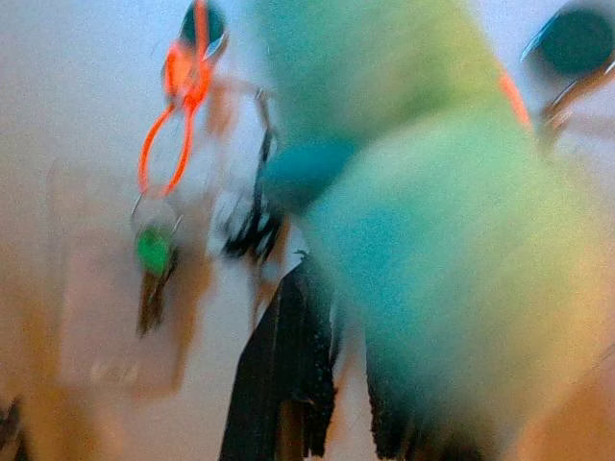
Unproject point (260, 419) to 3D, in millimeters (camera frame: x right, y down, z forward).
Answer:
(-8, 33, 66)

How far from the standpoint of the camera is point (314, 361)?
0.253 feet

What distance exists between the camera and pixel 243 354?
0.249ft

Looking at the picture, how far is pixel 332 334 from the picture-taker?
86 mm

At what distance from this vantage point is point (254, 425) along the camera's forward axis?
0.066 meters

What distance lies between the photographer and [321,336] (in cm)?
8.2

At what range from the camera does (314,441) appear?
0.229ft

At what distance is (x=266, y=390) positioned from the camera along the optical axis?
0.070 metres

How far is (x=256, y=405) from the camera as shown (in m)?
0.068

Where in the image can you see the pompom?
[431,221]

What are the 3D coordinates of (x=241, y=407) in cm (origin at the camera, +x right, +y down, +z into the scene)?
(-1.2, 3.2, 6.9)
